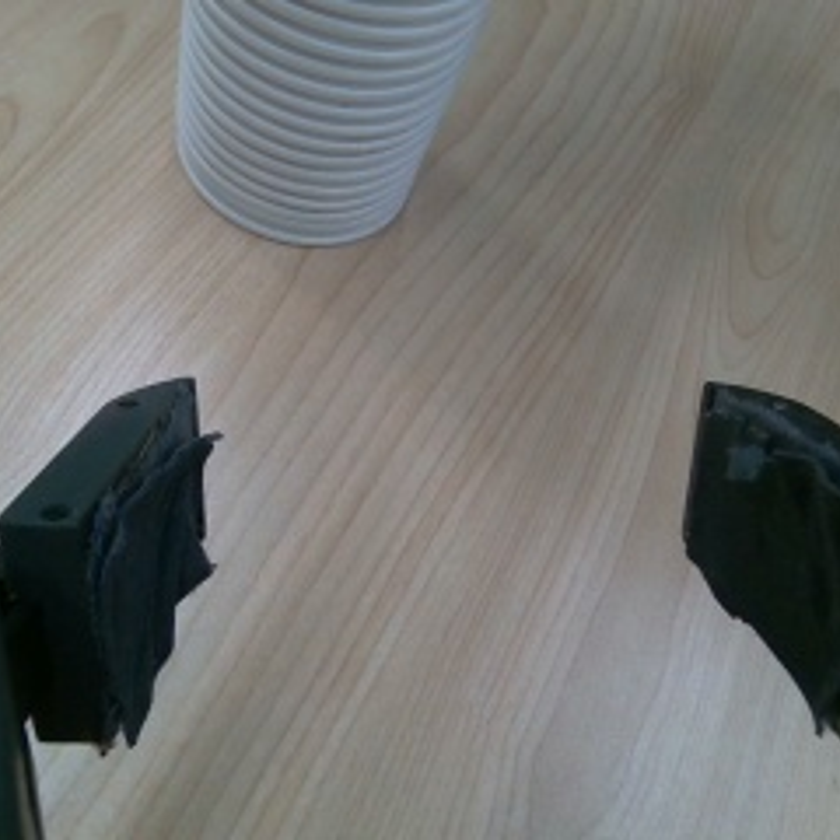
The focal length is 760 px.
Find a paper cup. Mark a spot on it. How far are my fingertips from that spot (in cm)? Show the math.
Where the fingertips would meet: pixel (435, 470), depth ≈ 11.4 cm
Paper cup: pixel (316, 78), depth ≈ 16.8 cm
Forward = object depth - fingertip depth = 16.8 - 11.4 = 5.4 cm
Right of the fingertips ≈ -2.2 cm
Down from the fingertips ≈ -8.3 cm
Distance = √(forward² + right² + down²) = √(5.4² + (-2.2)² + (-8.3)²) = 10.1 cm
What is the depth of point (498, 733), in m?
0.174
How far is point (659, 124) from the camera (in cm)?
28.2
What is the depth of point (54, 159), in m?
0.212
